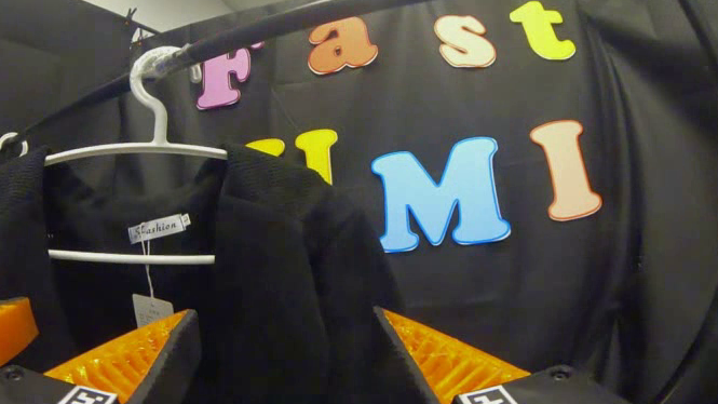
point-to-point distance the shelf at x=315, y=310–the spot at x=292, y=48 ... Not visible.
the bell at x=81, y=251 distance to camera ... No bell in this image.
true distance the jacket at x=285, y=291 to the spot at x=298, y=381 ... 0.088m.
